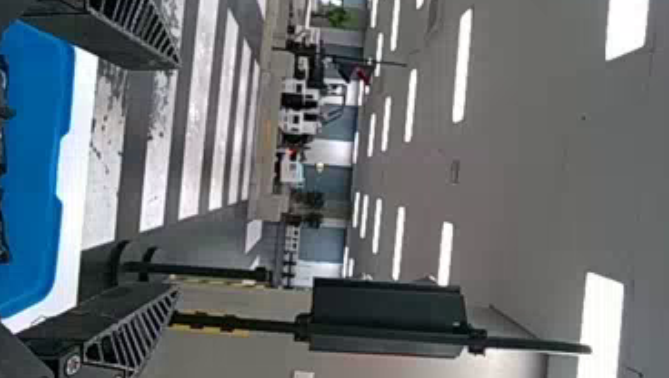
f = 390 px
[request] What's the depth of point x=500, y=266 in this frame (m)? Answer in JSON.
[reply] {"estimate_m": 3.25}
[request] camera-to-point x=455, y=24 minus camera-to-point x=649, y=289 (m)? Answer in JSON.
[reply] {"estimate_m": 3.21}
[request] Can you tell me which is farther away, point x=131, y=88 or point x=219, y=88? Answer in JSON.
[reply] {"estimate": "point x=219, y=88"}
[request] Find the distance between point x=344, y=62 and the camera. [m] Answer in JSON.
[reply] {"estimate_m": 7.03}
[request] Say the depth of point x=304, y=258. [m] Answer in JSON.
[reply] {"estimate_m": 10.92}
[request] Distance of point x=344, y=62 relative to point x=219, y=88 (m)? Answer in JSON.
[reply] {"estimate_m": 3.44}
